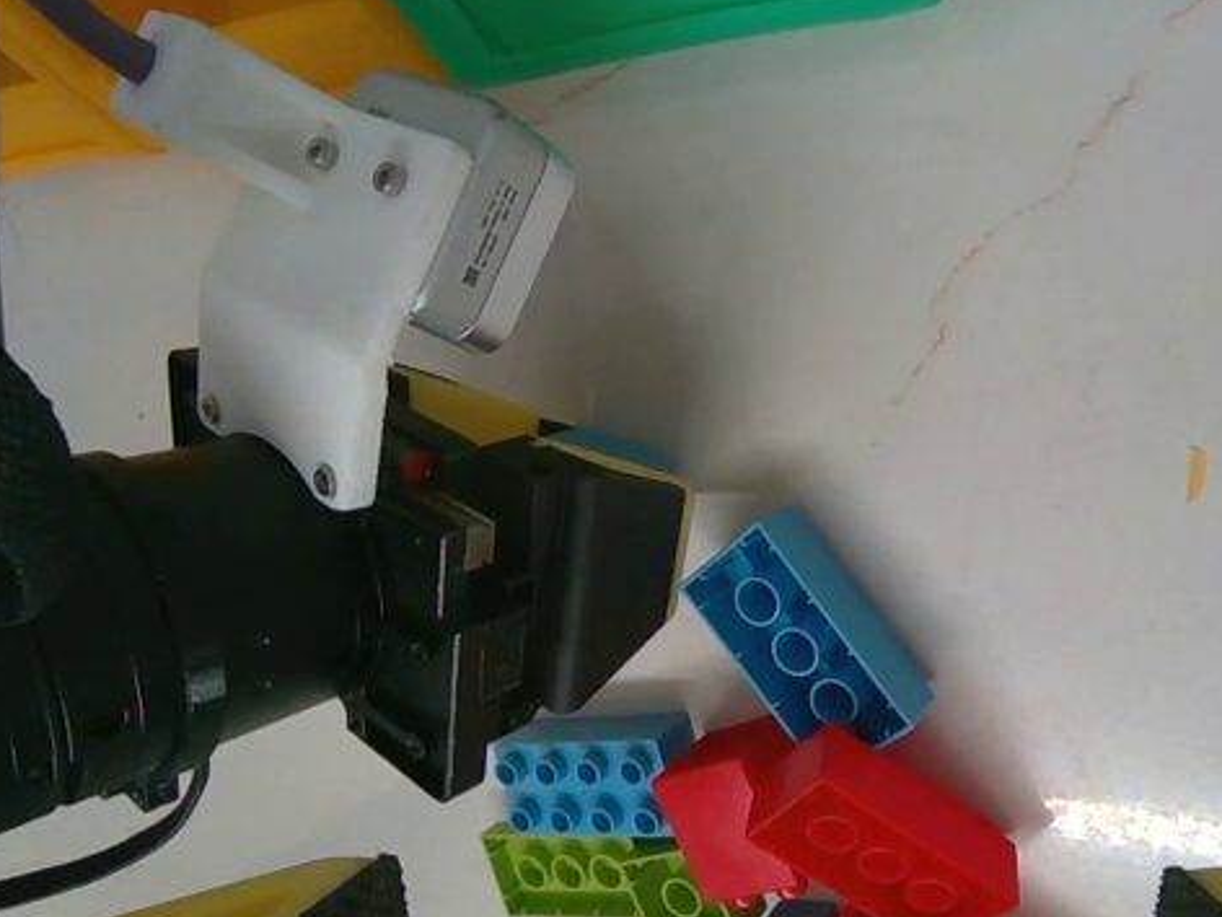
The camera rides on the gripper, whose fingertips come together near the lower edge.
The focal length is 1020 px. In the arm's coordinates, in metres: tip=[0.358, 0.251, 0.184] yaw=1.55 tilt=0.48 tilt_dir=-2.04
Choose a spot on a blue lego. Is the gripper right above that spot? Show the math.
Blue lego: pixel (806, 625)
Going straight down, the gripper lands at: (1083, 520)
Offset right in the picture ~ -0.061 m
Offset up in the picture ~ -0.028 m
Picture right, in the arm's axes = (cos(yaw), sin(yaw)) = (cos(1.55), sin(1.55)) = (0.021, 1.000)
Picture up, in the arm's axes = (-sin(yaw), cos(yaw)) = (-1.000, 0.021)
Move = offset right * picture right + offset up * picture up = -0.061 * (0.021, 1.000) + (-0.028) * (-1.000, 0.021) = (0.027, -0.062) m
New position = tip + move = (0.358, 0.251) + (0.027, -0.062) = (0.385, 0.189) m
Length of the move = sqrt(0.027**2 + (-0.062)**2) = 0.068 m
Lined up (within 0.02 m)? 0.068 >= 0.02, so no
